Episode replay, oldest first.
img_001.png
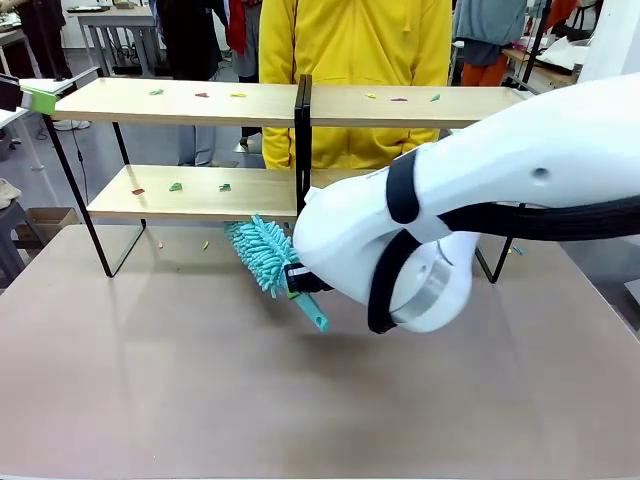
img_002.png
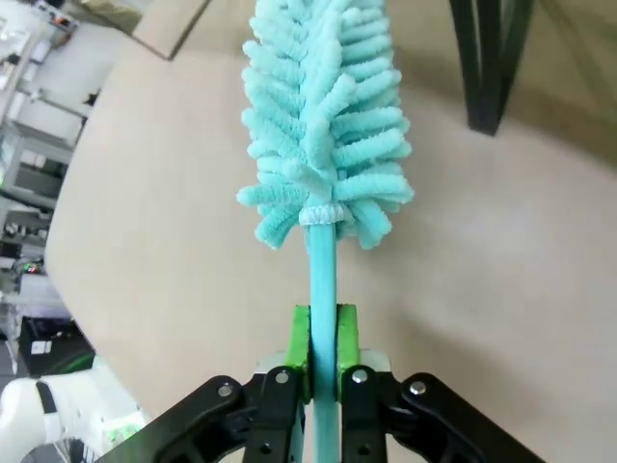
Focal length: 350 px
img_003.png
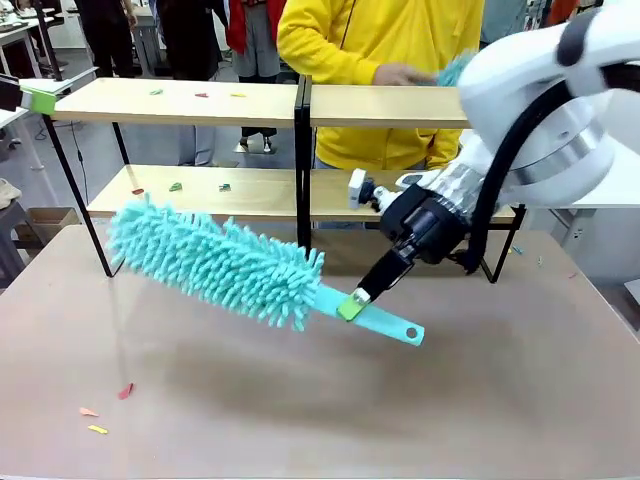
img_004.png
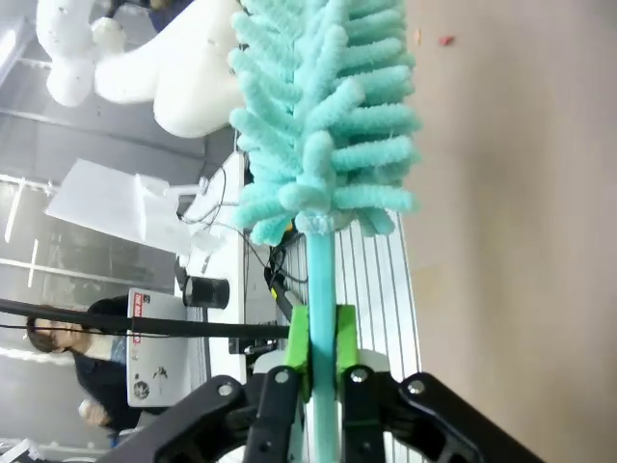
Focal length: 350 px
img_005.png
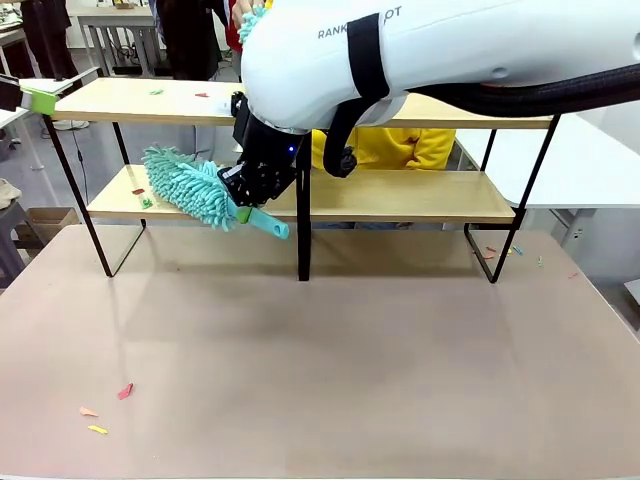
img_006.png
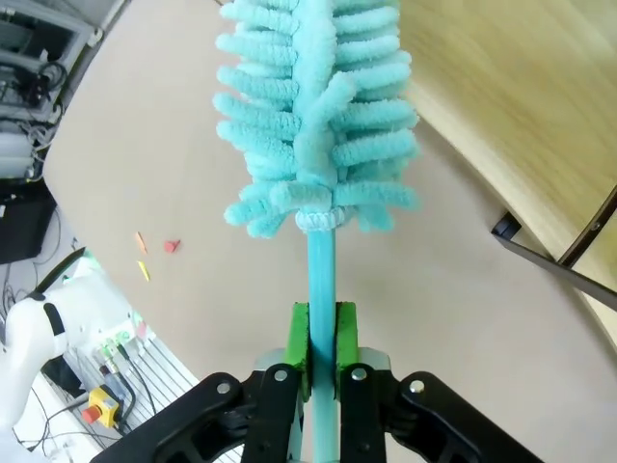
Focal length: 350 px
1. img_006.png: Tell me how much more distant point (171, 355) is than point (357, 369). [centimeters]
52.2cm.
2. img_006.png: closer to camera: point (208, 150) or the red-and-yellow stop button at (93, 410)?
Point (208, 150).
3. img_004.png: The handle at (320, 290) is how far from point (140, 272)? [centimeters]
285.6cm.
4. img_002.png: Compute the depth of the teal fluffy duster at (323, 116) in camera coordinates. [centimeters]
11.1cm.
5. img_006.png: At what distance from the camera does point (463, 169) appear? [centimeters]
32.2cm.
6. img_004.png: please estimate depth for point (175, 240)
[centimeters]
81.3cm.
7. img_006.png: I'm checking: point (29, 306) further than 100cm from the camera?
No.
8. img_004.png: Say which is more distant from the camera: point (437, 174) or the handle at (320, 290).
Point (437, 174).
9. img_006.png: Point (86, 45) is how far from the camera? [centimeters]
146.0cm.
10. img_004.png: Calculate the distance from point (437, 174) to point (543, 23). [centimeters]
21.5cm.
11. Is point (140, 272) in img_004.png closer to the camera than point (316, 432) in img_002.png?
No.
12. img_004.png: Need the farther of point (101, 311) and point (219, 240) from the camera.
Point (101, 311).
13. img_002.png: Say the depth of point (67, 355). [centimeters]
153.8cm.
